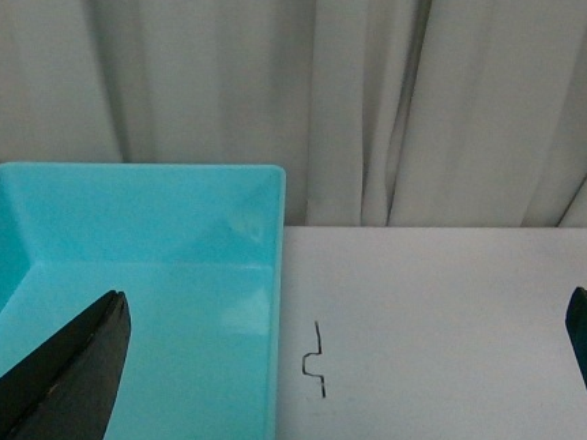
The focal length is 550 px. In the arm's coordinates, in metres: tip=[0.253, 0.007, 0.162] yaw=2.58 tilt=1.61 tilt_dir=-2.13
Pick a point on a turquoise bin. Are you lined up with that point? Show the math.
Turquoise bin: at (44, 237)
Where the gripper would land, going straight down: below the image
Gap right in the image ≈ -0.224 m
Gap up in the image ≈ 0.324 m
Image right, in the arm's axes = (cos(yaw), sin(yaw)) = (cos(2.58), sin(2.58)) = (-0.846, 0.533)
Image up, in the arm's axes = (-sin(yaw), cos(yaw)) = (-0.533, -0.846)
Move = gap right · image right + gap up · image up = -0.224 · (-0.846, 0.533) + 0.324 · (-0.533, -0.846) = (0.017, -0.393) m
Goal = tip + move = (0.253, 0.007) + (0.017, -0.393) = (0.270, -0.386) m
Distance to move = √(0.017² + (-0.393)²) = 0.393 m
Lined up (within 0.02 m)? 0.393 ≥ 0.02, so no
